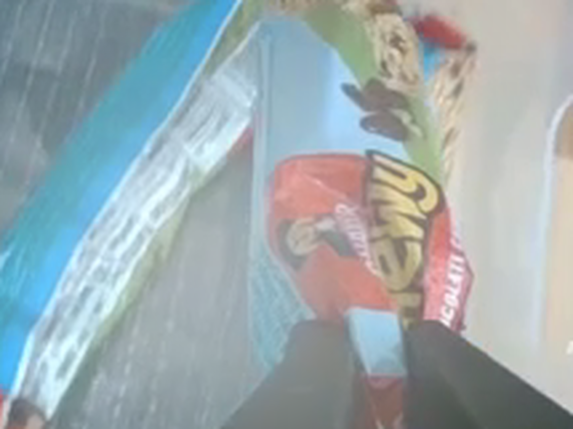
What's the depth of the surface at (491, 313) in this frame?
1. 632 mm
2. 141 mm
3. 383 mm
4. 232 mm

4

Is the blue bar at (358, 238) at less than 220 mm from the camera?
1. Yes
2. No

1

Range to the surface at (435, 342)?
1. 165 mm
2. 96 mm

2

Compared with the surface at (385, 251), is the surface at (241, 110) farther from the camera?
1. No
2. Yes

2

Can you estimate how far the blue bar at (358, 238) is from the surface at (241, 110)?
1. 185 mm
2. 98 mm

2

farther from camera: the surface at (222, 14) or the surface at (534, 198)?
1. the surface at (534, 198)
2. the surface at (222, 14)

1

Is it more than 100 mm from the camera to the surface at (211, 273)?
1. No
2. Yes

2

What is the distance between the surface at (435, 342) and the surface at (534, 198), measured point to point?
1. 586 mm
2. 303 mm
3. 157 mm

3

